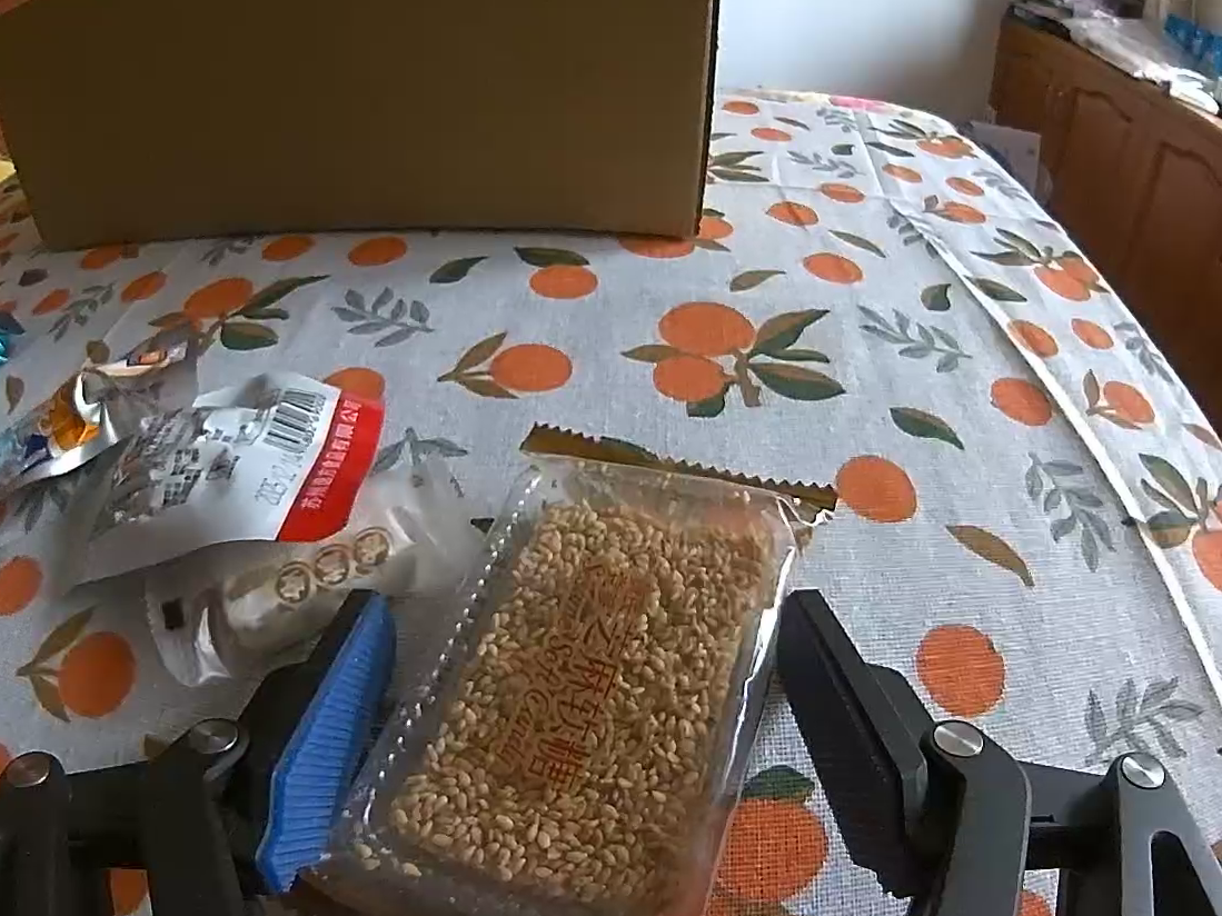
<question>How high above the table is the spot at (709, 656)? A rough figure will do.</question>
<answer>Approx. 0.02 m.</answer>
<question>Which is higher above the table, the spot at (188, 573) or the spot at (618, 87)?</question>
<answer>The spot at (618, 87).</answer>
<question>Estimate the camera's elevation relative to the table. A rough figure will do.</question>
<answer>Approx. 0.11 m.</answer>
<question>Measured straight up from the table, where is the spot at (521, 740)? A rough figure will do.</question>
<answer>Approx. 0.02 m.</answer>
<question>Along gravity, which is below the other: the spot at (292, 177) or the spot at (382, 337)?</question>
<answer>The spot at (382, 337).</answer>
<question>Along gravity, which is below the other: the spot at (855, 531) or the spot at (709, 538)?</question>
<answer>The spot at (855, 531).</answer>
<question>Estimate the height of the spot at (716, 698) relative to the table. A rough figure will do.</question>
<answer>Approx. 0.02 m.</answer>
